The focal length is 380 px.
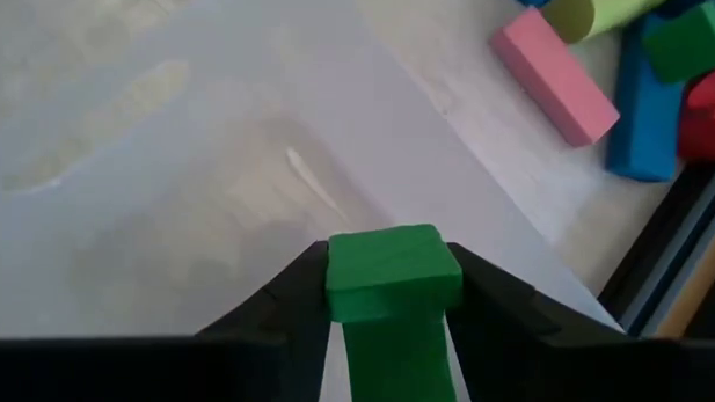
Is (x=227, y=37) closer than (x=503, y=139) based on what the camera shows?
Yes

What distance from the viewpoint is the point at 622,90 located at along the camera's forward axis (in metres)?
0.211

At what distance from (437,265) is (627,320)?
6.34 inches

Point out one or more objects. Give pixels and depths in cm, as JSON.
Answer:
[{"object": "green block", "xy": [392, 277], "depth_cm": 8.0}, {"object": "pink bar", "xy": [551, 74], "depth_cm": 19.3}, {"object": "blue bar", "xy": [646, 94], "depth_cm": 20.4}]

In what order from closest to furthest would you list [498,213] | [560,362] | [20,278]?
[560,362]
[20,278]
[498,213]

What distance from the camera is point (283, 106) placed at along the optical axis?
0.178 m

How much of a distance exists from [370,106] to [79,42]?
0.133 metres

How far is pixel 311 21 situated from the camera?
185mm

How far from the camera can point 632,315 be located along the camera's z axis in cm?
18.7

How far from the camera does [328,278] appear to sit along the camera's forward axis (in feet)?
0.270

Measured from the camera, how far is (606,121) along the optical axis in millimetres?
196

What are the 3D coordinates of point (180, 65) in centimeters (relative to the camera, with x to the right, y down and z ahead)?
(-8.1, -6.2, 17.0)

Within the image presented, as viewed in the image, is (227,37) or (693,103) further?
(693,103)

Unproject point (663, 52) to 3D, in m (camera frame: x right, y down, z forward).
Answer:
(0.162, -0.079, 0.199)

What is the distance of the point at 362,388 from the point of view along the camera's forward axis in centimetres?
8.5

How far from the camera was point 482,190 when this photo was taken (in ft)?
0.635

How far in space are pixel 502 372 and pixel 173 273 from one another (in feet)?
0.450

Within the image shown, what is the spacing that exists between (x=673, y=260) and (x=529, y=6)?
156mm
